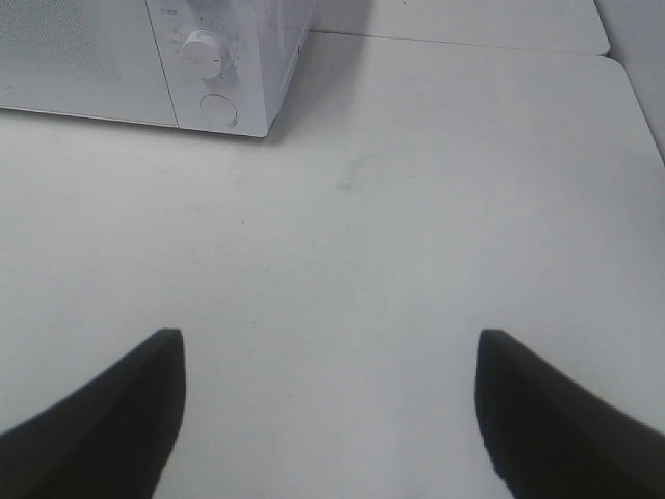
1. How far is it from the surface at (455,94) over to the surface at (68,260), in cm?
44.3 cm
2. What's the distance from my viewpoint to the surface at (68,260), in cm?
44.0 cm, roughly.
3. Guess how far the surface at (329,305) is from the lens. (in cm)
Depth: 41.3 cm.
